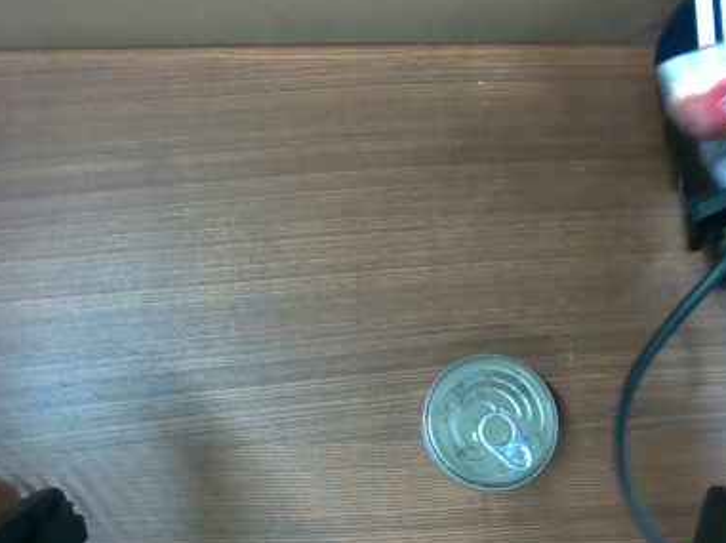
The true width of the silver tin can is 2.9 inches.
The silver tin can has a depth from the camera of 13.6 inches.
